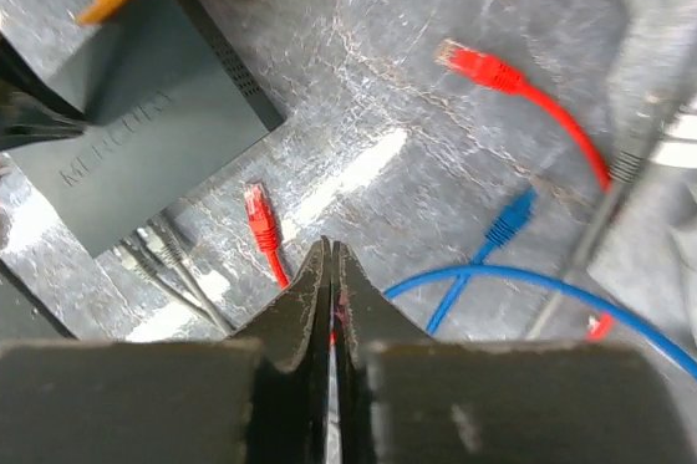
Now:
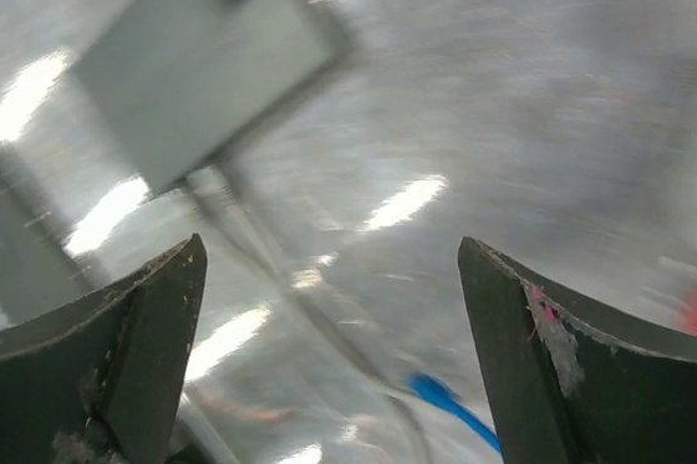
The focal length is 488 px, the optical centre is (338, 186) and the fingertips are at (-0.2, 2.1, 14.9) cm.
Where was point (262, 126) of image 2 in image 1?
[200, 188]
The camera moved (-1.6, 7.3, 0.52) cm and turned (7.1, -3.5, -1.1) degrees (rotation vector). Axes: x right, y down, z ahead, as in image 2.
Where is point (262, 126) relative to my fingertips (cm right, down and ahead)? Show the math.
Match in image 1: (200, 188)
Lens distortion: small
With the camera's turn undone = (200, 188) rotated by (-7.1, 3.5, 1.1) degrees = (230, 246)
Parallax in y = 246 - 126 = 120 px
Pixels from centre = 246 - 186 = 60 px
Depth = (focal length * move down - pixels from centre * move ahead) / parallax = (488 * 7.3 - 60 * 0.52) / 120 = (3562.4 - 31.2) / 120 = 3531.2 / 120 = 29.4 cm
Right of the camera = (x - centre x) * depth / focal length = (262 - 338) * 29.4 / 488 = -4.6 cm
Down from the camera = (y - centre y) * depth / focal length = (126 - 186) * 29.4 / 488 = -3.6 cm
Offset = (right, down, depth) - fingertips = (-4.6, -3.6, 29.4) - (-0.2, 2.1, 14.9) = (-4.4, -5.7, 14.5) cm
Would the fingertips close on that exact spot? no
